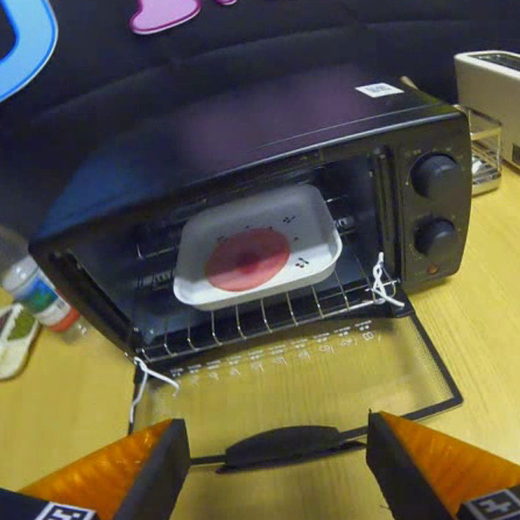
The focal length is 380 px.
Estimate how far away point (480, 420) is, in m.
0.243
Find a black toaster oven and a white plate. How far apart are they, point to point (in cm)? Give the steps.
Black toaster oven: pixel (335, 134), depth: about 23.1 cm
White plate: pixel (288, 210), depth: about 37.7 cm
Gap across the image: about 4.2 cm
Depth gap = 37.7 - 23.1 = 14.6 cm
Straight-line distance = sqrt(gap across the image^2 + depth gap^2) = sqrt(4.2^2 + 14.6^2) = 15.2 cm
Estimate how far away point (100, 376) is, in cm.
37.7
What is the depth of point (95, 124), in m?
0.564
